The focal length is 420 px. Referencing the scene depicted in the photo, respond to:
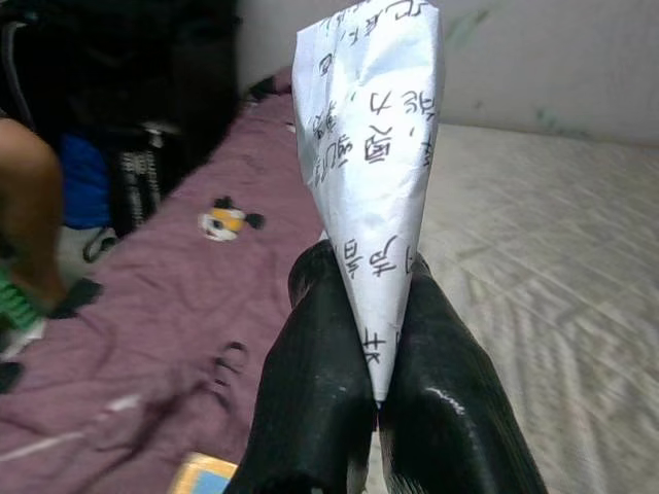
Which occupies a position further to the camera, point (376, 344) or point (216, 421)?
point (216, 421)

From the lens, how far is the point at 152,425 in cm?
41.0

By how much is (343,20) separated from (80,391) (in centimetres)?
50.2

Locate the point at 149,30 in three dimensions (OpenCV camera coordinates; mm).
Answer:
(-410, -493, 963)

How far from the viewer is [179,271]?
2.151ft

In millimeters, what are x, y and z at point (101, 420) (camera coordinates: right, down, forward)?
(-217, 169, 402)

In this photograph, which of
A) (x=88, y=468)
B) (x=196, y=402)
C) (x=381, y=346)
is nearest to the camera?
(x=381, y=346)

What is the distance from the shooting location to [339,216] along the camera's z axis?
6.8 centimetres

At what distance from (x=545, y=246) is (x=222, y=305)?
1.950 ft

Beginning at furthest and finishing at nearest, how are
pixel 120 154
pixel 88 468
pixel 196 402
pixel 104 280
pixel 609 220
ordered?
pixel 120 154, pixel 609 220, pixel 104 280, pixel 196 402, pixel 88 468

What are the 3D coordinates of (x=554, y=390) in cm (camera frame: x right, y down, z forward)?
(28.6, 18.5, 52.7)

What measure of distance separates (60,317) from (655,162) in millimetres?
1416

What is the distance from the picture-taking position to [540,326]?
615mm

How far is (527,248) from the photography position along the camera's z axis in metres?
0.779

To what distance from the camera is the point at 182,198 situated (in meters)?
0.842

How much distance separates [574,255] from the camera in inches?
30.17

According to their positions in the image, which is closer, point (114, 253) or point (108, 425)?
point (108, 425)

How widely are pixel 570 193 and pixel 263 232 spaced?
28.04 inches

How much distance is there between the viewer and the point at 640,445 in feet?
1.557

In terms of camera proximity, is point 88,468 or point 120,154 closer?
point 88,468

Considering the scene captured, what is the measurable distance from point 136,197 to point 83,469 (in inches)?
39.64

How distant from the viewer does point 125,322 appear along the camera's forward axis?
0.559 m

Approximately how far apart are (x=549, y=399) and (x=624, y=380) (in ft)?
0.382
